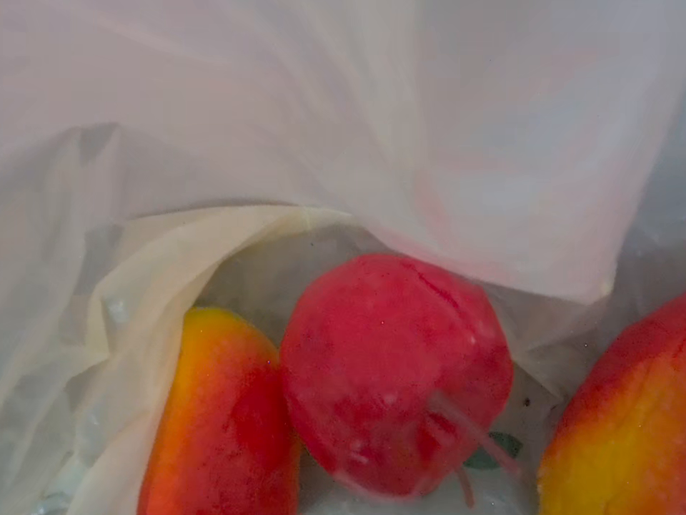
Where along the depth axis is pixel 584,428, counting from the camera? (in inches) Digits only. 5.2
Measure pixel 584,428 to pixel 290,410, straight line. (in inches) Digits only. 3.1
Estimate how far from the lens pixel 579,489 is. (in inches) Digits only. 4.9
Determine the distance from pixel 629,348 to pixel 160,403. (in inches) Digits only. 5.2
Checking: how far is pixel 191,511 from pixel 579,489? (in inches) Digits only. 4.0
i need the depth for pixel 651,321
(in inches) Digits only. 5.5
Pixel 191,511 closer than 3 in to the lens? no
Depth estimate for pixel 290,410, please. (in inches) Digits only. 5.5
